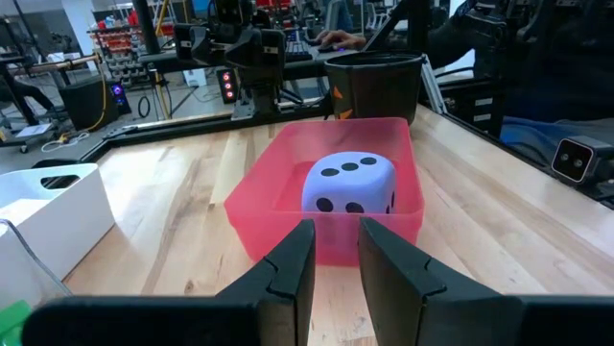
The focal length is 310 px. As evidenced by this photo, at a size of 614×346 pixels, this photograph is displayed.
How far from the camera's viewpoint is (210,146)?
0.643m

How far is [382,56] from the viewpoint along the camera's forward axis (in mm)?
629

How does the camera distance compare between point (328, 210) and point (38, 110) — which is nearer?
point (328, 210)

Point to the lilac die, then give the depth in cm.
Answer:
(347, 183), 28.1 cm

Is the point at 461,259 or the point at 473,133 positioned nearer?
the point at 461,259

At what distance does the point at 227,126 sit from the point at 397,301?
695mm

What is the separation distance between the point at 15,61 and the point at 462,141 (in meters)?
4.340

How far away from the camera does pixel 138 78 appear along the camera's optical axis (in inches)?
183.80

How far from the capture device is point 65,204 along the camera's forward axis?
34.0 cm

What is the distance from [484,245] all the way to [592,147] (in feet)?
0.591

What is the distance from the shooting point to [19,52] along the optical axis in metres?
3.210

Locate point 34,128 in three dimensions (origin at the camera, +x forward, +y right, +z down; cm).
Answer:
(342.3, -306.9, -52.8)

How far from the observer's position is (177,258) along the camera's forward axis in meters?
0.344

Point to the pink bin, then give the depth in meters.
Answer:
(255, 226), 0.291 meters

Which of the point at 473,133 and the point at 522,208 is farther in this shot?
the point at 473,133

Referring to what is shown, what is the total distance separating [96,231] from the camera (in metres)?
0.383

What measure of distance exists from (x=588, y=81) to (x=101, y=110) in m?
4.384

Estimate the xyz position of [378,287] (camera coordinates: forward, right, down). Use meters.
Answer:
(0.083, 0.018, 0.030)

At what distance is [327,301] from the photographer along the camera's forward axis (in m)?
0.271
